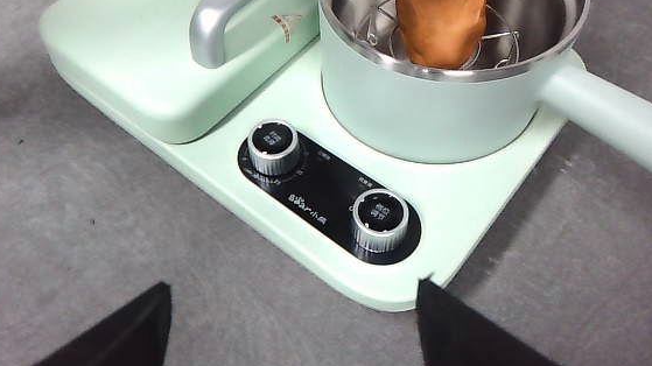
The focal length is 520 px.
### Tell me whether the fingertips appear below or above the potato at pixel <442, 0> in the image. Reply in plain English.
In the image, the fingertips are below the potato at pixel <442, 0>.

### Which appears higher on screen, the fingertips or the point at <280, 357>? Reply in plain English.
The fingertips are higher in the camera image.

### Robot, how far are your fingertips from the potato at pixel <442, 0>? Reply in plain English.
Straight-line range from the fingertips to the potato at pixel <442, 0>: 9.7 in.

